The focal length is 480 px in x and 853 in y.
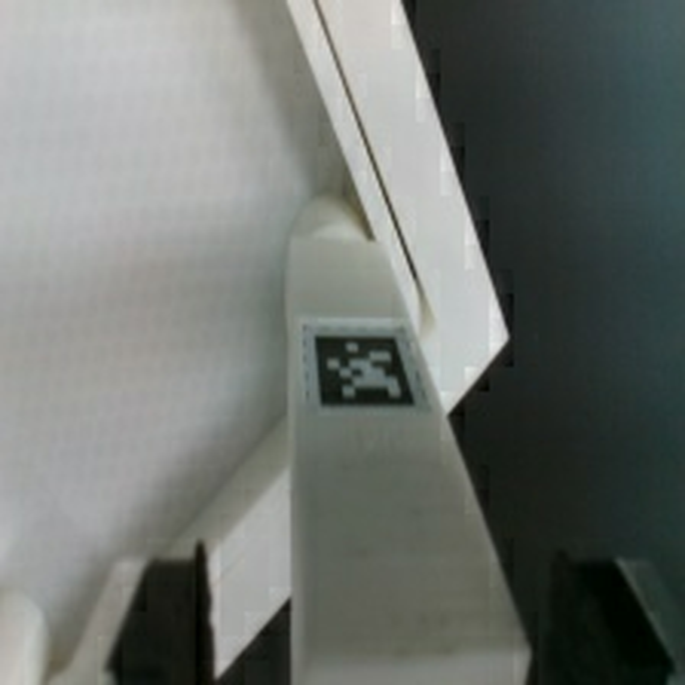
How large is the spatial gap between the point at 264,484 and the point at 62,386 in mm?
80

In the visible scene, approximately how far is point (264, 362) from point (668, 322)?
18.1 centimetres

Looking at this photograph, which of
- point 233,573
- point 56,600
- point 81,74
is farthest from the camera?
point 56,600

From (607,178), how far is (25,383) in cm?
23.5

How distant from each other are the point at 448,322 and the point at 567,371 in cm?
8.0

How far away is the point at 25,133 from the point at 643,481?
0.28 meters

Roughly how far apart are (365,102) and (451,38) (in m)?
0.05

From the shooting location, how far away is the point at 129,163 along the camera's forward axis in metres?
0.17

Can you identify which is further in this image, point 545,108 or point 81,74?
point 545,108

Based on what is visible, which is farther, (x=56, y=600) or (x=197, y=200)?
(x=56, y=600)

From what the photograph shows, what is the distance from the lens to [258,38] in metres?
0.17

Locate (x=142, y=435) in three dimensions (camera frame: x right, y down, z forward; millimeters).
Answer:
(-83, 22, 195)

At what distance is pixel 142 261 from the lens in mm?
180

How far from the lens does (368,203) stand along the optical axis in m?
0.16

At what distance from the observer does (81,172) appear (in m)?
0.17

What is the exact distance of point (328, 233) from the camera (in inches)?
6.33

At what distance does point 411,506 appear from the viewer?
82 mm

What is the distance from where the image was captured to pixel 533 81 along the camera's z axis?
188mm

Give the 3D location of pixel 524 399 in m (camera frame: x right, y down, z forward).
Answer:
(0.080, 0.016, 0.218)

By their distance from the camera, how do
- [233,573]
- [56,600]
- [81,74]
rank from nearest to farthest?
1. [81,74]
2. [233,573]
3. [56,600]

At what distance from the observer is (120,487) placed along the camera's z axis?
19.9 cm

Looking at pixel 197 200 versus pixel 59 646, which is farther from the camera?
pixel 59 646

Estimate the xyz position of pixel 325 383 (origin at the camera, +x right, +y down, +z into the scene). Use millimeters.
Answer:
(-5, 6, 104)
